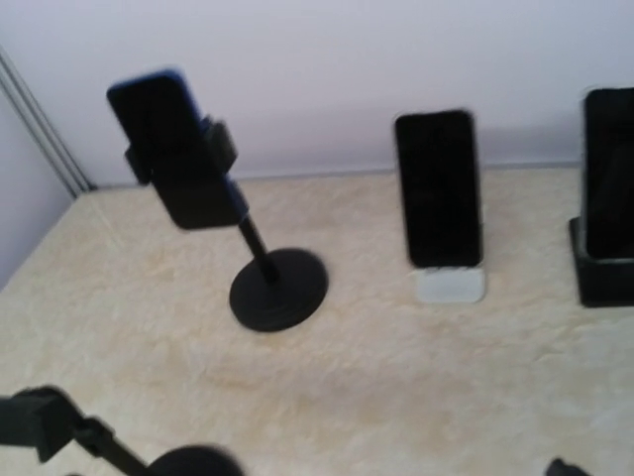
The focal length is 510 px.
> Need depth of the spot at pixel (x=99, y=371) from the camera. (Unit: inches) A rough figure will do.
From where the picture was taken, the spot at pixel (x=99, y=371) is about 22in away.
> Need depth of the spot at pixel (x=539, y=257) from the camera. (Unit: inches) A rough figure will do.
From where the picture was taken, the spot at pixel (x=539, y=257) is about 19in away.
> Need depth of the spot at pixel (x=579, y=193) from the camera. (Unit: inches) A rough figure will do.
From where the picture was taken, the spot at pixel (x=579, y=193) is about 21in away.
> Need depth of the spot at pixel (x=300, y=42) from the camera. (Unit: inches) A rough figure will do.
From where the picture was taken, the spot at pixel (x=300, y=42) is about 24in away.
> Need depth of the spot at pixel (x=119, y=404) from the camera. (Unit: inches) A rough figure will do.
From where the picture was taken, the spot at pixel (x=119, y=404) is about 20in away.
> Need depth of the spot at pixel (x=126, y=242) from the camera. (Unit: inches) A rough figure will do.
From where the picture was taken, the spot at pixel (x=126, y=242) is about 29in away.
